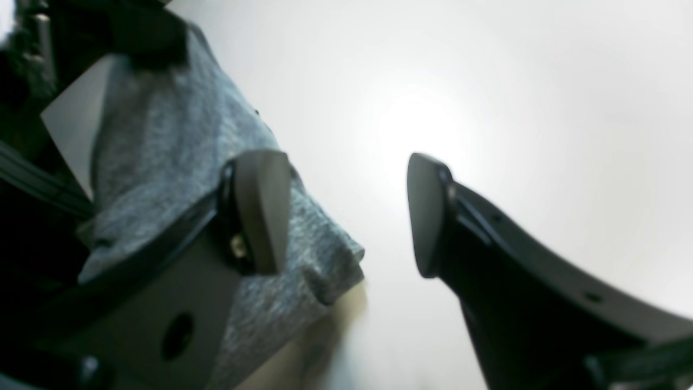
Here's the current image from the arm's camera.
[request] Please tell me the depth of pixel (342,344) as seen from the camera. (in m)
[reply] Around 0.169 m.
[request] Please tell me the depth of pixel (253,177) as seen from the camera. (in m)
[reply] Around 0.077 m.
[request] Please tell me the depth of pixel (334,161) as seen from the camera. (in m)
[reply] Around 0.235 m.
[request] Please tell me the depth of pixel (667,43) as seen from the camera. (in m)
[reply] Around 0.209 m.
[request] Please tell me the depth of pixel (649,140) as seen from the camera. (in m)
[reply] Around 0.178 m.
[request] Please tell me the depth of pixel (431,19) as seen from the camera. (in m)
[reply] Around 0.295 m.
